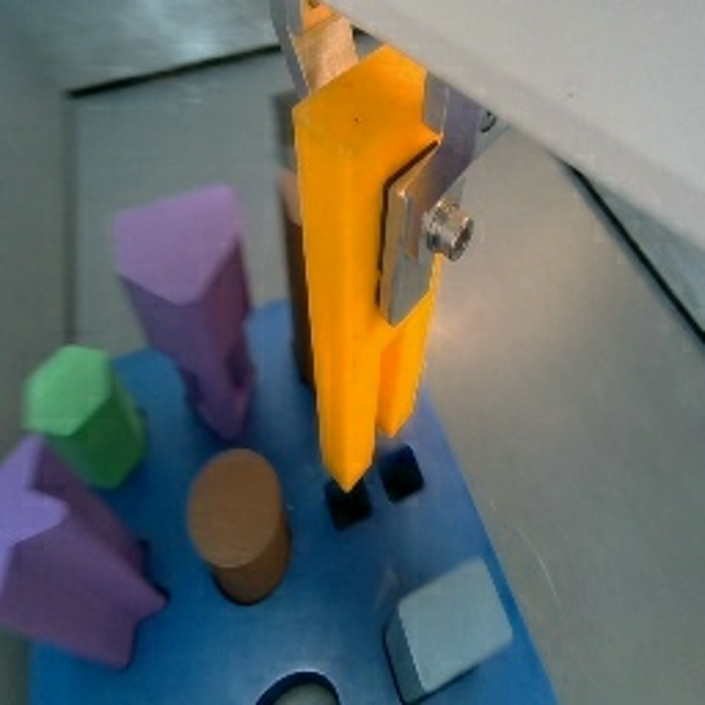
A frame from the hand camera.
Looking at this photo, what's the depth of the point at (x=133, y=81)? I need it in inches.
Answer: approx. 19.6 inches
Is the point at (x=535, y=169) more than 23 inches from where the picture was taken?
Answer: nope
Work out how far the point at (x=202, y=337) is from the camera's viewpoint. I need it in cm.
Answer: approx. 18.5 centimetres
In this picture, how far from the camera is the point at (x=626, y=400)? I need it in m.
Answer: approx. 0.335 metres
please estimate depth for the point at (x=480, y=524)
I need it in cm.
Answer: approx. 23.8 centimetres
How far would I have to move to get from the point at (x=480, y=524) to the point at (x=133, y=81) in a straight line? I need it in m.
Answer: approx. 0.516 metres
